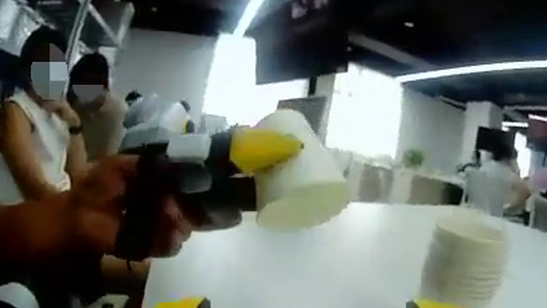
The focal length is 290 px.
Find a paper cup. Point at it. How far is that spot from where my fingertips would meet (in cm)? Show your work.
Where the fingertips would meet: pixel (327, 290), depth: about 12.8 cm
Paper cup: pixel (304, 191), depth: about 19.2 cm
Forward = object depth - fingertip depth = 19.2 - 12.8 = 6.4 cm
Right of the fingertips: about -1.1 cm
Down from the fingertips: about -4.4 cm
Distance = sqrt(forward^2 + right^2 + down^2) = sqrt(6.4^2 + (-1.1)^2 + (-4.4)^2) = 7.8 cm
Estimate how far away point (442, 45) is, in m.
3.808
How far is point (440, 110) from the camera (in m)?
6.409
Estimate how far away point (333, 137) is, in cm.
557.3
